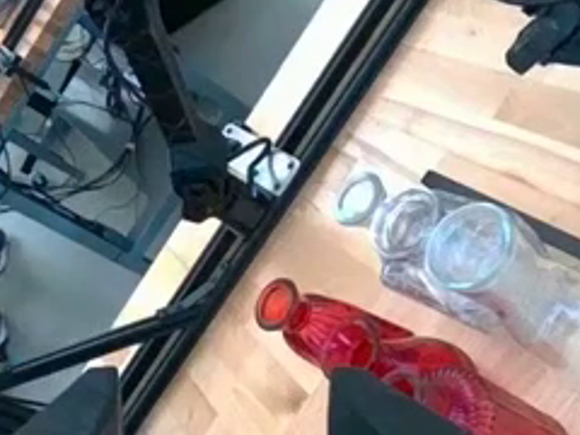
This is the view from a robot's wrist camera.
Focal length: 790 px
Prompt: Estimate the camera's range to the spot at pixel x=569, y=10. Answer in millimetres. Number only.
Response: 618

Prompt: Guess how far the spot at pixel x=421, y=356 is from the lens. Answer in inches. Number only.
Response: 18.4

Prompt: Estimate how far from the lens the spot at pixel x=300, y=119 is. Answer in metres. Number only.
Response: 1.000

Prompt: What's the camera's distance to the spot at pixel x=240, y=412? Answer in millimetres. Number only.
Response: 875

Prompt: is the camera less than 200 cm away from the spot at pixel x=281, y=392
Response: yes

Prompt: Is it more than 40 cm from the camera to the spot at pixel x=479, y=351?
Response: yes

